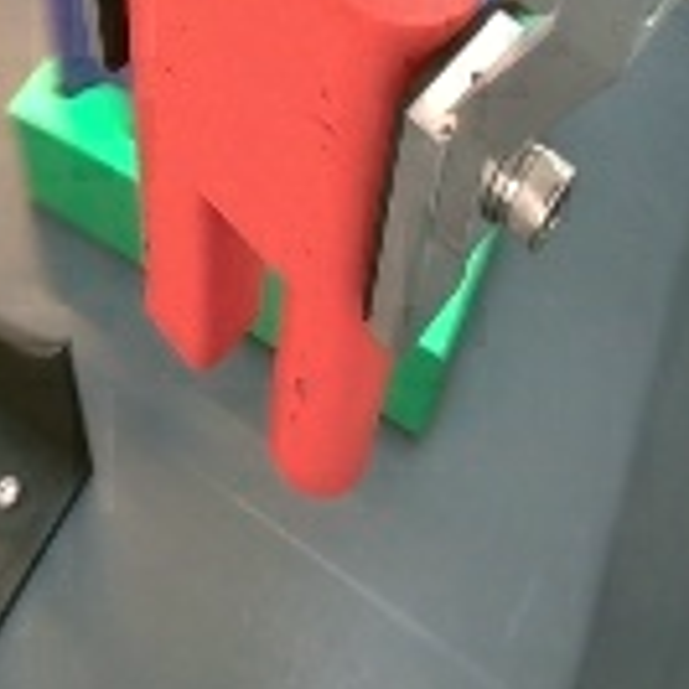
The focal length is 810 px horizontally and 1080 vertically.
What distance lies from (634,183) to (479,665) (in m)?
0.237

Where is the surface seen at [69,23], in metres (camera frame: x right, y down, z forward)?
(-0.129, -0.114, 0.364)

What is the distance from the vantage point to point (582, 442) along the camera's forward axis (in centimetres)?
39.5

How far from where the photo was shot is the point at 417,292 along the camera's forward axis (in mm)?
125

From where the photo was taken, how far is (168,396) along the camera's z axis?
37.8 centimetres

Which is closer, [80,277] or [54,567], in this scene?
[54,567]

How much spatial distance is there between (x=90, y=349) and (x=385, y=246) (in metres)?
0.291

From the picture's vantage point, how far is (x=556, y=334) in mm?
422

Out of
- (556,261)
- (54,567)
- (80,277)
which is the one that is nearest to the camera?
(54,567)

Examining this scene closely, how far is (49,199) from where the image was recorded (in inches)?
16.22

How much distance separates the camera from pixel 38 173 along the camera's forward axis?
402mm

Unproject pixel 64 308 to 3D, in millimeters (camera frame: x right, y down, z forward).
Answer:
(-141, -14, 392)

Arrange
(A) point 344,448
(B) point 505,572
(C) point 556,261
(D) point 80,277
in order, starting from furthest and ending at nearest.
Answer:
(C) point 556,261, (D) point 80,277, (B) point 505,572, (A) point 344,448

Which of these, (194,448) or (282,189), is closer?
(282,189)

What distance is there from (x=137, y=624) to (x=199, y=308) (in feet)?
0.603

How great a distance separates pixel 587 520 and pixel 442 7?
0.982 feet

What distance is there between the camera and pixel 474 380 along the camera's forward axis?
0.403 metres

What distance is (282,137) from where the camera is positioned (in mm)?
127

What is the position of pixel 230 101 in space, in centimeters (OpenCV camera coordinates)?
(-1.9, -3.0, 13.2)

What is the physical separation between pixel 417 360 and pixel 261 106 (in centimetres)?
23.1

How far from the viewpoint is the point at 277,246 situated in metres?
0.141

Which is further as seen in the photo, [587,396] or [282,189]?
[587,396]

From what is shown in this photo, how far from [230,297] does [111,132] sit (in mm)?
225
